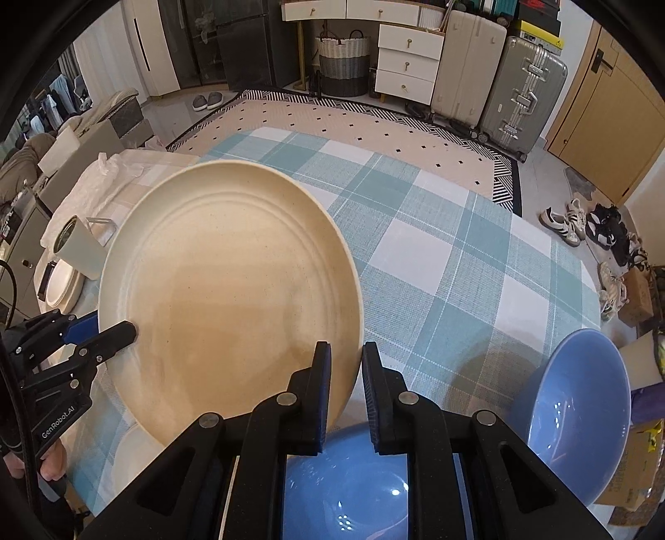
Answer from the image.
The point at (309, 164) — depth, in mm?
=> 324 mm.
depth of the point at (514, 302)
[mm]
=> 238 mm.
Is the point at (492, 177) further back in the scene than the point at (237, 193)? Reply YES or NO.
=> YES.
Say which is more distant from the camera: the point at (433, 92) or the point at (397, 160).
=> The point at (433, 92).
Camera distance of the point at (311, 261), in mm?
=> 141 mm.
